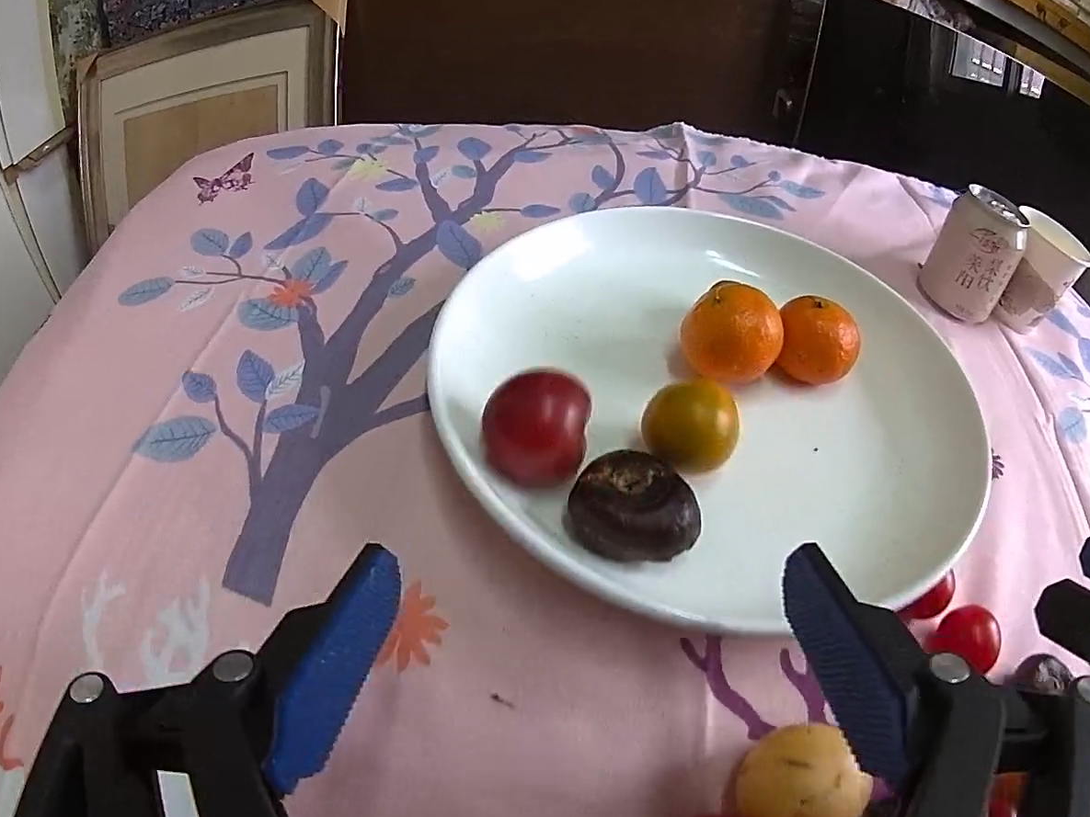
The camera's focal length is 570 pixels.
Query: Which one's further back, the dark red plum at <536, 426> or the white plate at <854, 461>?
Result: It's the white plate.
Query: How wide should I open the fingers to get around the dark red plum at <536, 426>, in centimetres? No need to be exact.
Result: 4 centimetres wide.
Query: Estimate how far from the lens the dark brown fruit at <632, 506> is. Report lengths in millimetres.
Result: Its depth is about 184 millimetres.
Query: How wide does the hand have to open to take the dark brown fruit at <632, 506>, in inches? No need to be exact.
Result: Approximately 2 inches.
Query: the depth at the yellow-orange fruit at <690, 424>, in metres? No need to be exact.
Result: The camera is 0.21 metres from the yellow-orange fruit at <690, 424>.
